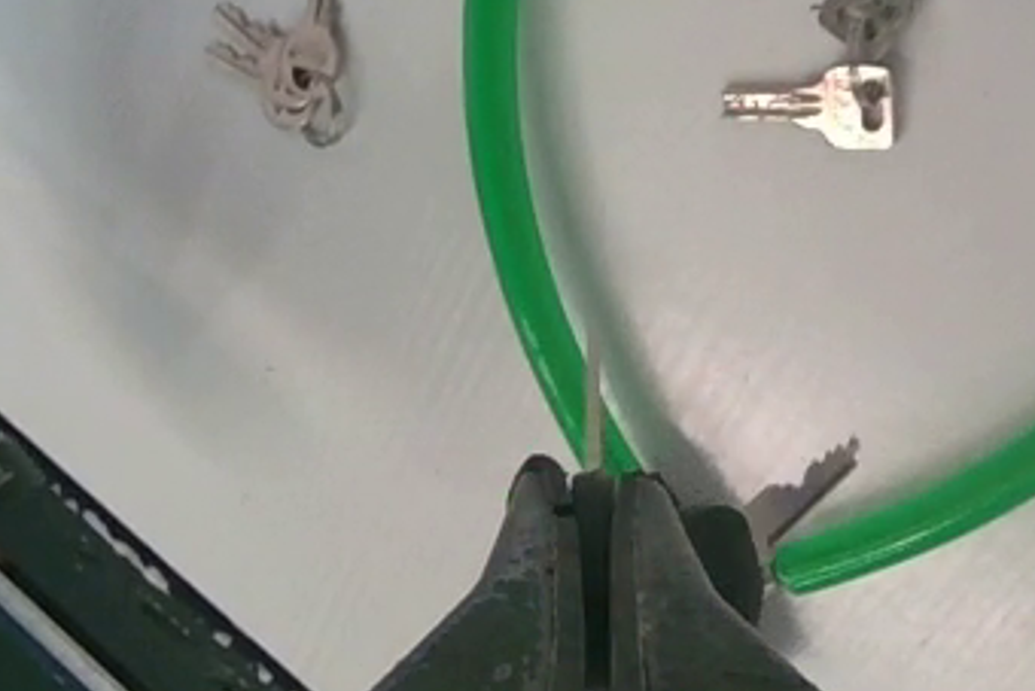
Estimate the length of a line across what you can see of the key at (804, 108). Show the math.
Physical span ~ 3.8 cm
Opposite edges: (722, 108), (893, 108)
Span in pixels = 893 - 722 = 171 px
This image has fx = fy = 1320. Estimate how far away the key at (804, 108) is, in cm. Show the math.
Distance = focal length * physical span / span in pixels = 1320 * 3.8 / 171 = 29.3 cm
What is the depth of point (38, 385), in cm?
41.9
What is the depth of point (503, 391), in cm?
33.9
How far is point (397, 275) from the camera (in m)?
0.347
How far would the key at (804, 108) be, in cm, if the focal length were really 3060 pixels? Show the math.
Distance = focal length * physical span / span in pixels = 3060 * 3.8 / 171 = 68.0 cm
